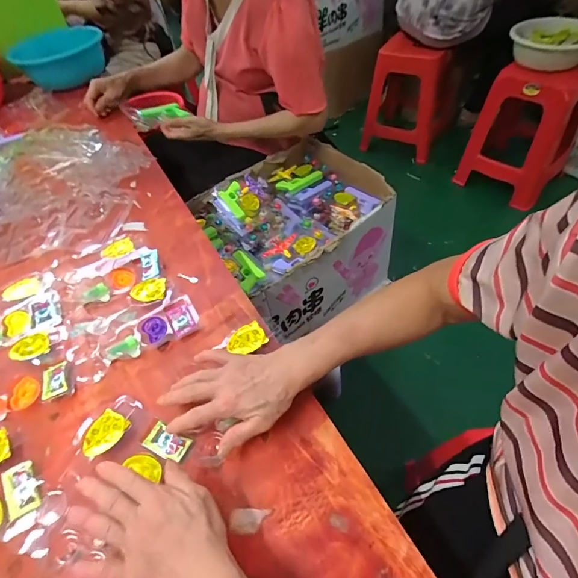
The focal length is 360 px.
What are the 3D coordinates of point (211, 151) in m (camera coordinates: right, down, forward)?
(-0.250, -0.444, 1.176)

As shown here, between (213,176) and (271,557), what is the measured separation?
45.57 inches

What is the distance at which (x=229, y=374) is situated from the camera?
0.425 meters

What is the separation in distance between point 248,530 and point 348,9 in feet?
7.319

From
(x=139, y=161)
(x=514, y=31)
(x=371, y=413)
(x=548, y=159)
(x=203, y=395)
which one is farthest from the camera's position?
(x=548, y=159)

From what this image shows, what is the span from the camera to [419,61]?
1518 mm

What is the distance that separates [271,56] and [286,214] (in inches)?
14.73

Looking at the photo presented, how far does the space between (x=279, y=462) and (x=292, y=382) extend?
0.091 m

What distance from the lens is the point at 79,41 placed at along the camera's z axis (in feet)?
3.731

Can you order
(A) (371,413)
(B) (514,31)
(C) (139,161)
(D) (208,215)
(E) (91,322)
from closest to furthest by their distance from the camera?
(E) (91,322)
(C) (139,161)
(D) (208,215)
(A) (371,413)
(B) (514,31)

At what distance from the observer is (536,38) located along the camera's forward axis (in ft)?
4.328

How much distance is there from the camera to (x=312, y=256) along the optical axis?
762 millimetres

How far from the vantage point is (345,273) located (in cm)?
87.5

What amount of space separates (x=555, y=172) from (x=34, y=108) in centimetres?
191.7

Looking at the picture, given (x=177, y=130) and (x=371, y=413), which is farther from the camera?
(x=371, y=413)

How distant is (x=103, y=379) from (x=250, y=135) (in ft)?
2.301

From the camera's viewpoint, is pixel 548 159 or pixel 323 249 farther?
pixel 548 159

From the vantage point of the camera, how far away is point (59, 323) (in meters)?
0.548

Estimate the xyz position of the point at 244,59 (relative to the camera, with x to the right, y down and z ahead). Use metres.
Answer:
(-0.104, -0.540, 0.857)

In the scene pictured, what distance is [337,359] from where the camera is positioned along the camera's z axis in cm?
41.9

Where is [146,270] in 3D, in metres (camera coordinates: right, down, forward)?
(-0.237, -0.030, 0.605)

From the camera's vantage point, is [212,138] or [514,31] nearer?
[212,138]

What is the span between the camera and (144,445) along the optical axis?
429 mm
